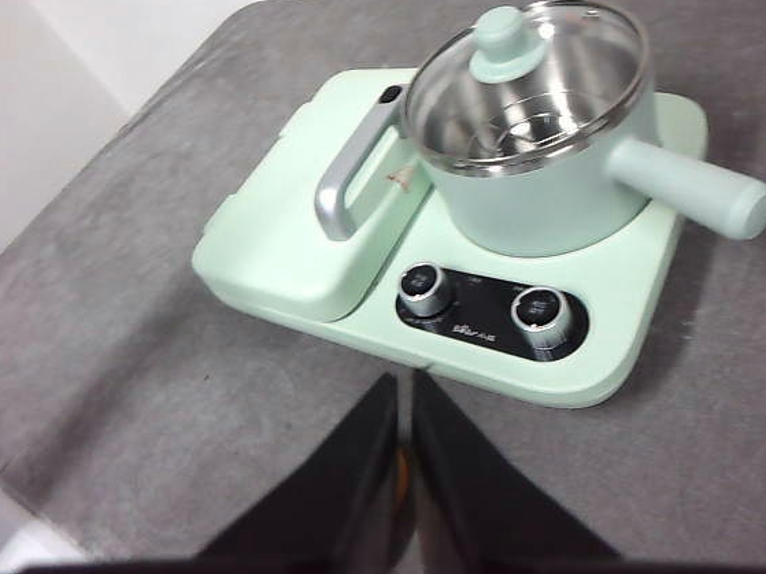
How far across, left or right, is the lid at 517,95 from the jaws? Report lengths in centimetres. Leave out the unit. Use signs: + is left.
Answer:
-7.1
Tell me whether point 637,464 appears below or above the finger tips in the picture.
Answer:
below
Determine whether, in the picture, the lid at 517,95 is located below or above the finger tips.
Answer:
above
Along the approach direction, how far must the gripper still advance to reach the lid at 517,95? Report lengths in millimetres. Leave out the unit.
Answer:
286
